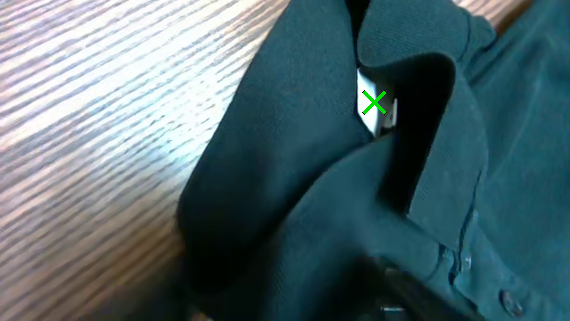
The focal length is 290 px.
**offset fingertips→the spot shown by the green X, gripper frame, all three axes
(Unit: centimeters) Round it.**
The fingertips need to go 4 cm right, 4 cm up and 5 cm forward.

